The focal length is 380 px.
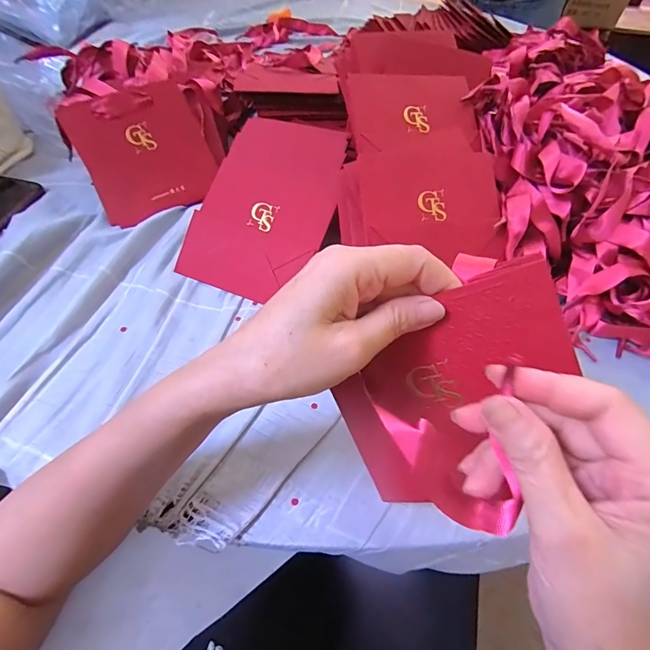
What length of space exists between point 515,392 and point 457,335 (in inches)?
1.66

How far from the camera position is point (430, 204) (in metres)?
0.36

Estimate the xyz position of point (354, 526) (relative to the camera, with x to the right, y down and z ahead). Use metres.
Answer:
(0.021, 0.143, 0.268)

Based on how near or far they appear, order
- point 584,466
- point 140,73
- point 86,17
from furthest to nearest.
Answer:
point 86,17 → point 140,73 → point 584,466

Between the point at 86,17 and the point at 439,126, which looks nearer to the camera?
the point at 439,126

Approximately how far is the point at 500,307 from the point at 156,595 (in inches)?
42.96

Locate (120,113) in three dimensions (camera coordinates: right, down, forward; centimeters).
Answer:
(-23.6, -24.4, 43.6)

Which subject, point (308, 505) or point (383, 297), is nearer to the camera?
point (383, 297)

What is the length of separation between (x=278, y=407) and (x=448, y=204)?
0.820 ft

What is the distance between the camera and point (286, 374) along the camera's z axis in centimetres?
16.2

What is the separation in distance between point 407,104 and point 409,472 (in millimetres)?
368

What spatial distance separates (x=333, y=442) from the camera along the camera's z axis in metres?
0.30

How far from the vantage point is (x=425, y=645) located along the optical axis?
37.8 cm

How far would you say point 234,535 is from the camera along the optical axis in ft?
0.84

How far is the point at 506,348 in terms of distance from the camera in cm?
18.8

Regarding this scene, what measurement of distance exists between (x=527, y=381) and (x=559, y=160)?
31.6cm

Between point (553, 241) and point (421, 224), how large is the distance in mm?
134

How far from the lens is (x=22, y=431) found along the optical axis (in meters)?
0.30

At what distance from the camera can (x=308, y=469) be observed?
0.29 metres

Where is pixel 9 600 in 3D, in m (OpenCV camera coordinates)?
(-0.178, 0.155, 0.213)

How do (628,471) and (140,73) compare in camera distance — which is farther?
(140,73)

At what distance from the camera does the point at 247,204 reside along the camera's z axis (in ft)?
1.33

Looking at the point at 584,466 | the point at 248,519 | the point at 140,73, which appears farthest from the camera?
the point at 140,73
